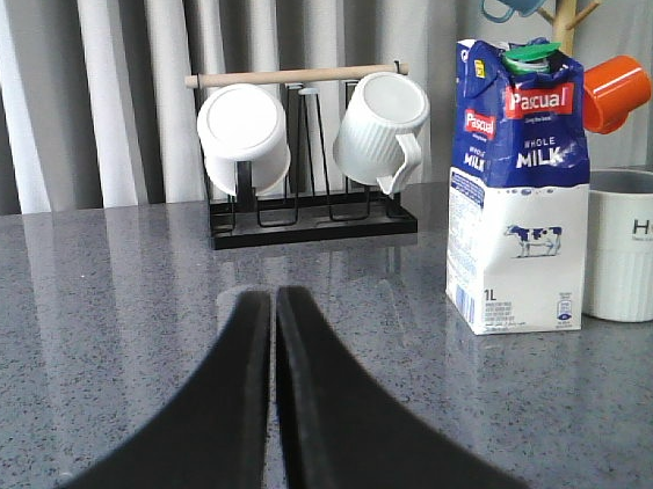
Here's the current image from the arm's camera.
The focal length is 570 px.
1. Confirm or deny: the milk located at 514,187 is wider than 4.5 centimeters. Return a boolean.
True
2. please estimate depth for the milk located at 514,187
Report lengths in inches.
14.5 inches.
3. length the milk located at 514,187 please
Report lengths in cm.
19.7 centimeters.
